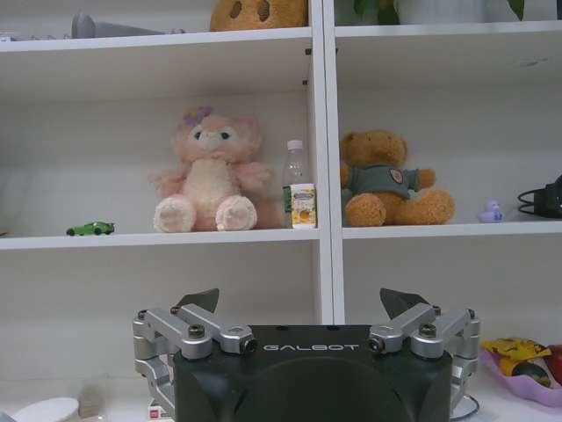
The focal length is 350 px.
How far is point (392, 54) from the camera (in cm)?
65.6
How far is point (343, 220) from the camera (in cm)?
62.6
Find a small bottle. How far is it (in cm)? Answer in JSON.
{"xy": [299, 193], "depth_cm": 61.6}
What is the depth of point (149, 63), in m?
0.65
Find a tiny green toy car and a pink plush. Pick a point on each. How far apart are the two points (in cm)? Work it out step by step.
Tiny green toy car: pixel (98, 228), depth ≈ 62.7 cm
Pink plush: pixel (207, 193), depth ≈ 67.4 cm
Gap across the image ≈ 20.1 cm
Depth gap = 67.4 − 62.7 = 4.7 cm
Distance = √(gap across the image² + depth gap²) = √(20.1² + 4.7²) = 20.6 cm
